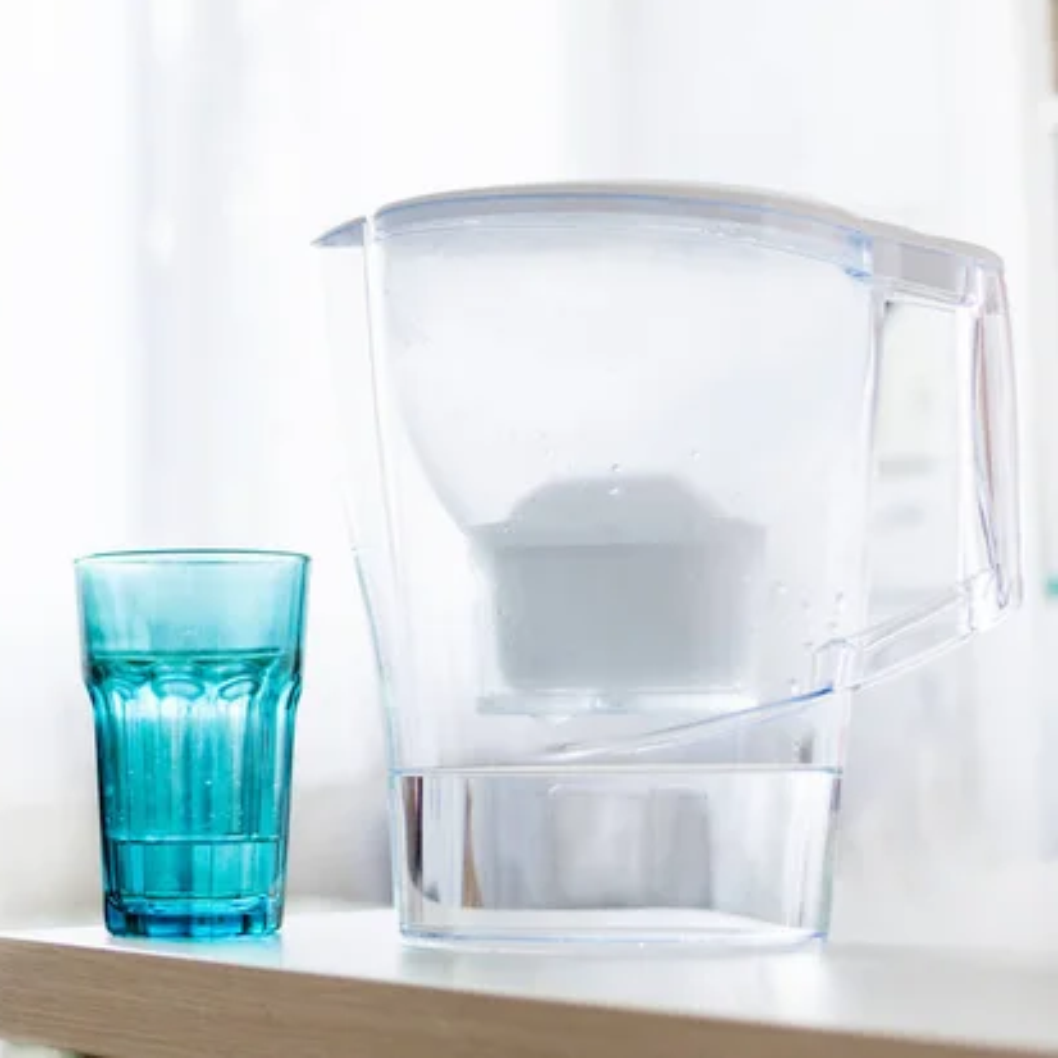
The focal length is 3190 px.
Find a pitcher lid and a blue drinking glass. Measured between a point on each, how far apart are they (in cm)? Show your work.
Pitcher lid: pixel (623, 203), depth: about 109.1 cm
Blue drinking glass: pixel (195, 736), depth: about 114.0 cm
Offset in the image plane: about 23.8 cm
Depth offset = 114.0 - 109.1 = 4.9 cm
Straight-line distance = sqrt(offset in the image plane^2 + depth offset^2) = sqrt(23.8^2 + 4.9^2) = 24.3 cm
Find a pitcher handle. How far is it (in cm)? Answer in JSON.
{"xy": [979, 454], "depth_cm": 111.5}
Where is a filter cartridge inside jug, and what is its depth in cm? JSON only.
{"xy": [616, 600], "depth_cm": 108.2}
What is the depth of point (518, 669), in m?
1.08
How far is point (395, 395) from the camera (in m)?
1.12
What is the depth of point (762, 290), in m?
1.10
